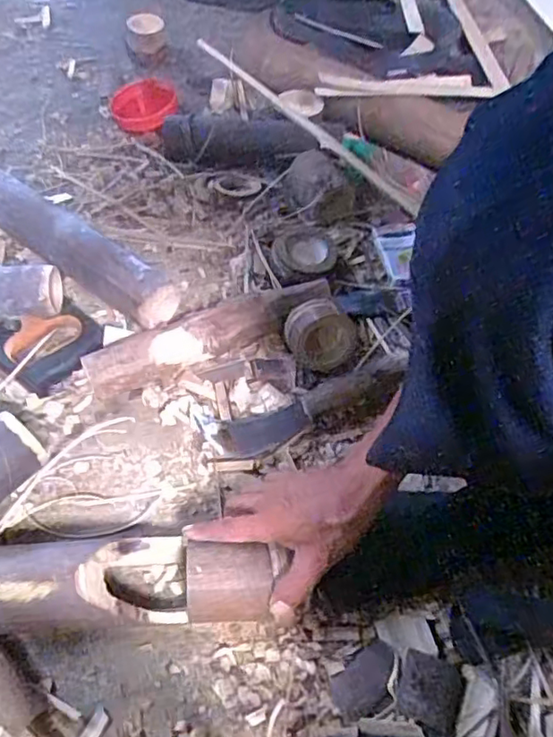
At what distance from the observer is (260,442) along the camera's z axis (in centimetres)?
63.2

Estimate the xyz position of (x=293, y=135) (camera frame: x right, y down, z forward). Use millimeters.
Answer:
(18, -309, 826)

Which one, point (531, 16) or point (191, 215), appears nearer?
point (191, 215)

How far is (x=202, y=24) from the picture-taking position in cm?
97.0

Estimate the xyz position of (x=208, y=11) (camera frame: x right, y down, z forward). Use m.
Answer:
(-0.113, -0.567, 0.980)

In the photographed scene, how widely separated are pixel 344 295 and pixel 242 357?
0.153 metres

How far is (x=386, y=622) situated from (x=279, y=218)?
19.39 inches

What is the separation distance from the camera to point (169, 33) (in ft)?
3.090

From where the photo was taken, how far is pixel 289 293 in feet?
2.237

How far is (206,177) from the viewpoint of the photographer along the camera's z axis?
816 mm

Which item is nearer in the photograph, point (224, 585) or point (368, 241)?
point (224, 585)

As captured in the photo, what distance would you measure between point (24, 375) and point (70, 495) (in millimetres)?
146

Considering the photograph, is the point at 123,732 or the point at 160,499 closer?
the point at 123,732

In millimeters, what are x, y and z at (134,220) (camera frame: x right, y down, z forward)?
(-186, -191, 768)

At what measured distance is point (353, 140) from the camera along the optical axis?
0.840 meters

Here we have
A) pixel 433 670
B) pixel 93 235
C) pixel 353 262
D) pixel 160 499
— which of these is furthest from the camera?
pixel 353 262

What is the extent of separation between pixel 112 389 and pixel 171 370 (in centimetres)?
6.9

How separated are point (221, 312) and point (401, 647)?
0.381m

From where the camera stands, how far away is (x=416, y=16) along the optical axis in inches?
40.00

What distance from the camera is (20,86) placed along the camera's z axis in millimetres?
877

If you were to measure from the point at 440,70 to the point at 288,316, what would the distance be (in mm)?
524

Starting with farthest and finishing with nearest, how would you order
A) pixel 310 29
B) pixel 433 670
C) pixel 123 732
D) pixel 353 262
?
pixel 310 29 → pixel 353 262 → pixel 433 670 → pixel 123 732

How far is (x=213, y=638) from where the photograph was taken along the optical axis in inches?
21.06
